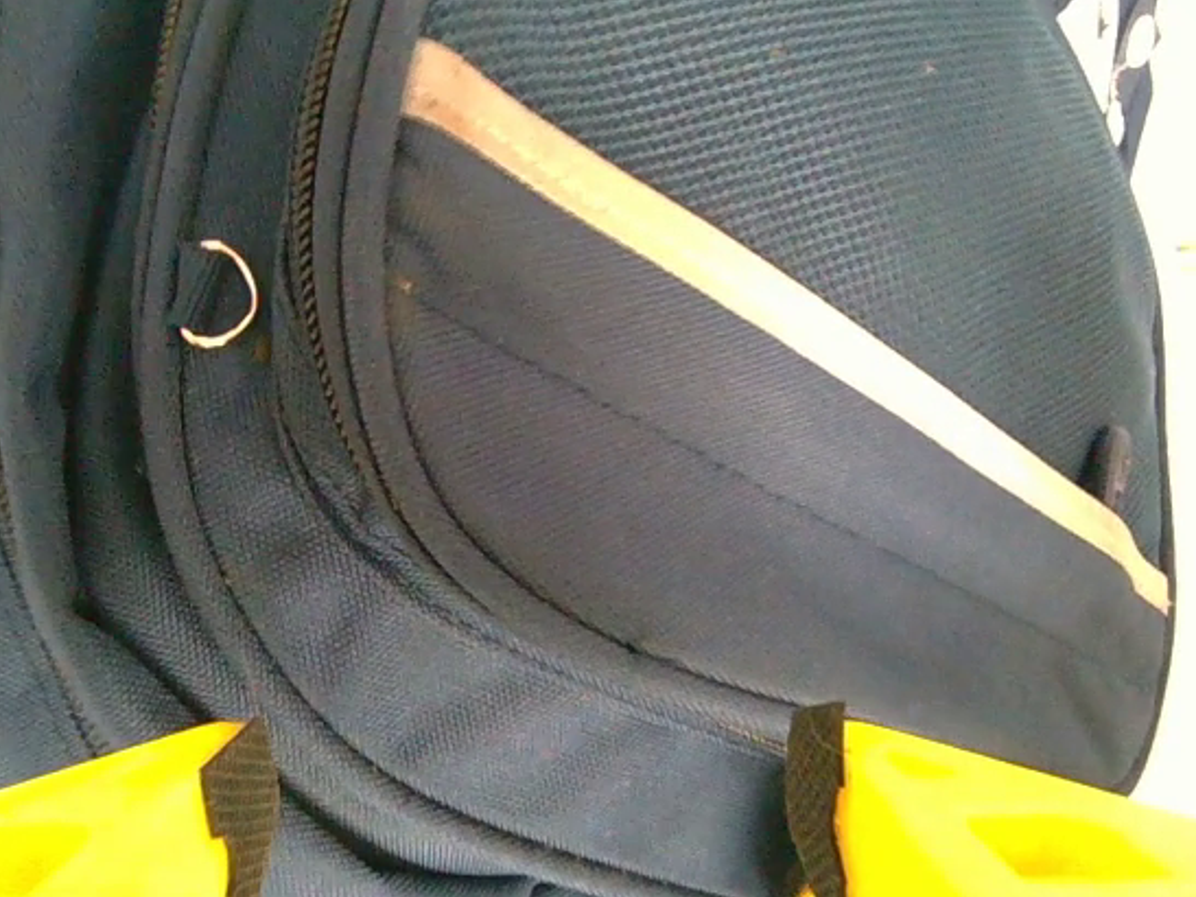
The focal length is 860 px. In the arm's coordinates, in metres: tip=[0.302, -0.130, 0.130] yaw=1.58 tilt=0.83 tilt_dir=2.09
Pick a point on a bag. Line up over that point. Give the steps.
Bag: at (692, 206)
Spot straight below the gripper: (357, 685)
Error right in the image ~ 0.042 m
Error up in the image ~ 0.066 m
Image right, in the arm's axes = (cos(yaw), sin(yaw)) = (cos(1.58), sin(1.58)) = (-0.009, 1.000)
Image up, in the arm's axes = (-sin(yaw), cos(yaw)) = (-1.000, -0.009)
Move = error right * image right + error up * image up = 0.042 * (-0.009, 1.000) + 0.066 * (-1.000, -0.009) = (-0.066, 0.041) m
Goal = tip + move = (0.302, -0.130) + (-0.066, 0.041) = (0.236, -0.089) m
Distance to move = sqrt((-0.066)**2 + 0.041**2) = 0.078 m
Lined up before moving (within 0.02 m)? 0.078 >= 0.02, so no
